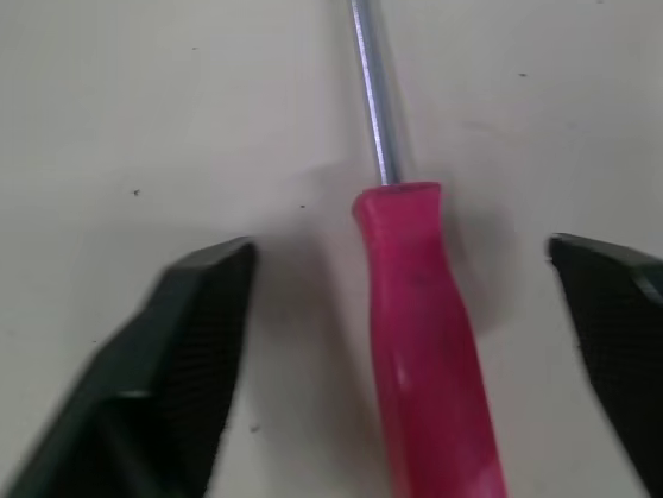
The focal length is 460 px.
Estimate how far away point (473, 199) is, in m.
0.11
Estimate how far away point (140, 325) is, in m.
0.06
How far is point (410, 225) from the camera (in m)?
0.10
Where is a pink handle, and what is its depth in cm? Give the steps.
Location: (431, 397)
Edge pixels: (374, 354), (473, 336)
Apparent size = sqrt((473 - 374)**2 + (354 - 336)**2) = 101 px
Real size ~ 2.0 cm
Depth = focal length * real size / apparent size = 460 * 2.0 / 101 = 9.1 cm
